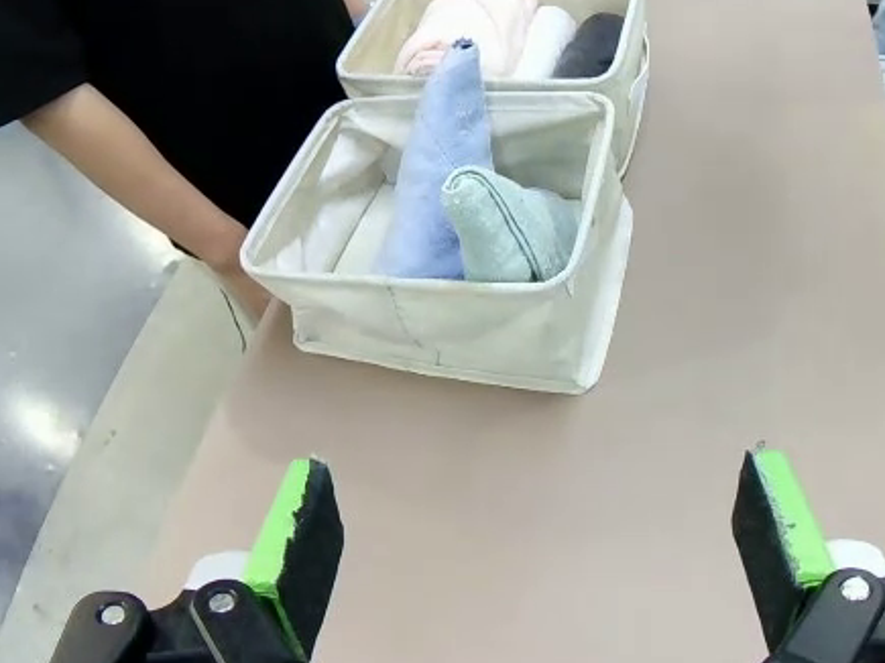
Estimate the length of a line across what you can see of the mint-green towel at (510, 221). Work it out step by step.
Real span ≈ 7.1 cm
Endpoints: (510, 179), (510, 281)
Apparent span = 281 - 179 = 102 px
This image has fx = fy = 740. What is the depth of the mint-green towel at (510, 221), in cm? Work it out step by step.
Distance from the camera = focal length · real span / apparent span = 740 · 7.1 / 102 = 51.5 cm
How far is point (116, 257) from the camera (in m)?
2.125
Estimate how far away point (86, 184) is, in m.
2.400
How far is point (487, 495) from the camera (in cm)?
54.2
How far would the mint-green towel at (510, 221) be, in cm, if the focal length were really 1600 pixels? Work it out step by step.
Distance from the camera = focal length · real span / apparent span = 1600 · 7.1 / 102 = 111.4 cm
